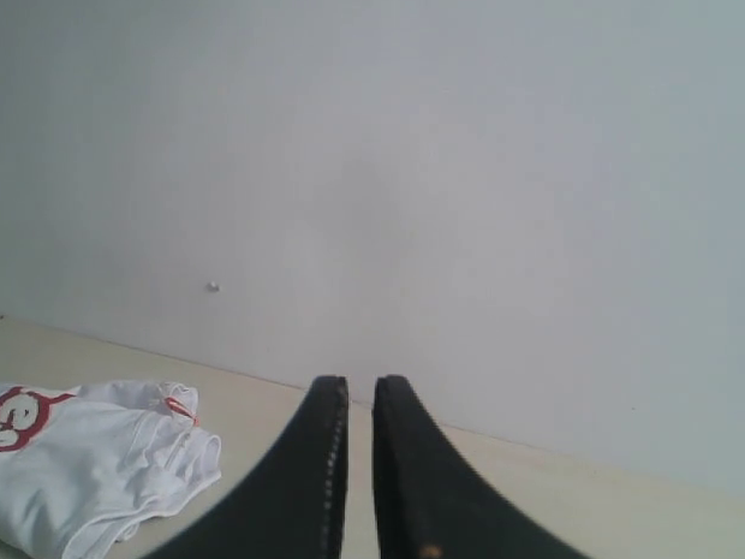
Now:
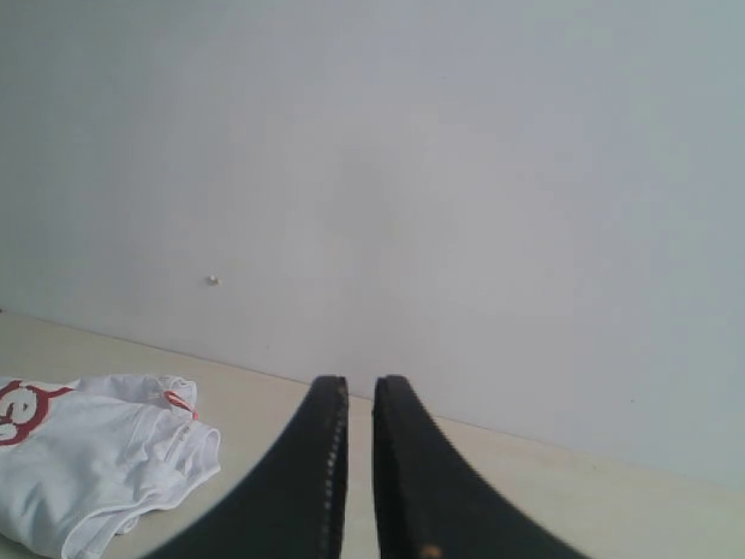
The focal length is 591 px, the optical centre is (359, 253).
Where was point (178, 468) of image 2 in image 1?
[178, 474]
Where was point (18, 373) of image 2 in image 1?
[19, 379]
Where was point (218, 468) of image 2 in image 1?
[218, 475]
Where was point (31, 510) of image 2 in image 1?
[32, 516]
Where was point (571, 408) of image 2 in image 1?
[572, 414]
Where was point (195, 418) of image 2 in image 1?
[196, 425]
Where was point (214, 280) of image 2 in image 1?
[214, 287]
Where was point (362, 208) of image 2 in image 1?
[362, 215]
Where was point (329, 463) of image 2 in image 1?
on the gripper
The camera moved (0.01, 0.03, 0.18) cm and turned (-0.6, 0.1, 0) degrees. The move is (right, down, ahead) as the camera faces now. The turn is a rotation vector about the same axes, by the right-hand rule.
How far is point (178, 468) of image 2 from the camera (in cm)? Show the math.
Match in image 1: (178, 474)
Lens distortion: small
With the camera's turn undone = (178, 474) rotated by (0.6, -0.1, 0) degrees = (178, 467)
Disparity in y = 467 - 468 = -1 px, too small to triangulate
Depth by eye ≈ 59.1 cm
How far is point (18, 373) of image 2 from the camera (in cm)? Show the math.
Match in image 1: (19, 379)
Lens distortion: small
With the camera's turn undone = (19, 379) rotated by (0.6, -0.1, 0) degrees = (18, 373)
Disparity in x = 18 - 18 = 0 px, too small to triangulate
Depth by eye ≈ 78.7 cm
